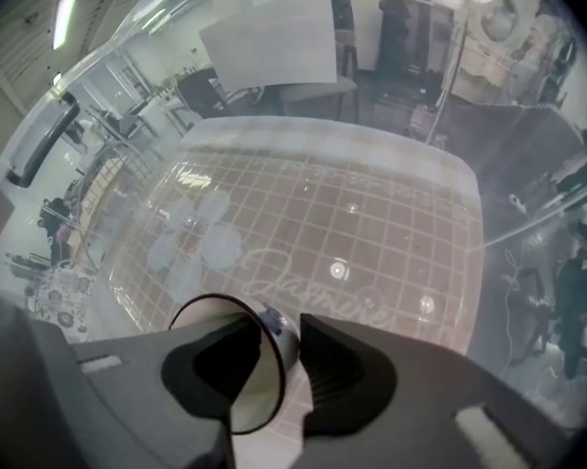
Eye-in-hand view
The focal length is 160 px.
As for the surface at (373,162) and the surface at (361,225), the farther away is the surface at (373,162).
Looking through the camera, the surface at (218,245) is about twenty centimetres away.
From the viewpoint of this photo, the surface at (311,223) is nineteen centimetres away.
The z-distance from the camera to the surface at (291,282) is seventeen centimetres.
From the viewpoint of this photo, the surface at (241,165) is twenty-five centimetres away.
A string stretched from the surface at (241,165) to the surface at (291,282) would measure twenty centimetres.
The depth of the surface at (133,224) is twenty-five centimetres.
